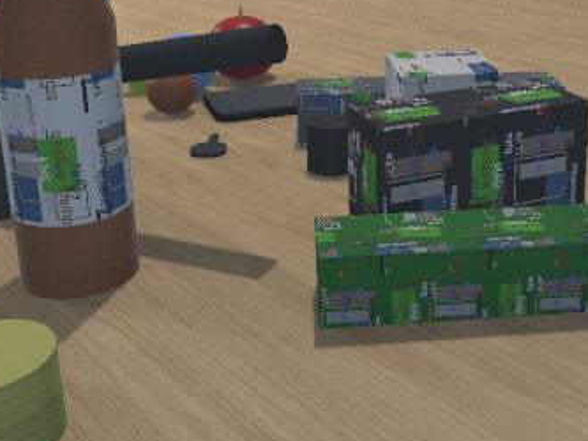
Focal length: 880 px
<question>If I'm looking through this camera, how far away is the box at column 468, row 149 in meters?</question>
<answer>~0.478 meters</answer>
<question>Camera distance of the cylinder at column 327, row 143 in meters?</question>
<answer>~0.598 meters</answer>
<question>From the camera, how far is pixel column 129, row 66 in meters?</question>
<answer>~0.512 meters</answer>
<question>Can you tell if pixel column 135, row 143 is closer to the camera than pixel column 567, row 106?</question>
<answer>no</answer>
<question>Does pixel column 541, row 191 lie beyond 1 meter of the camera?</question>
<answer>no</answer>
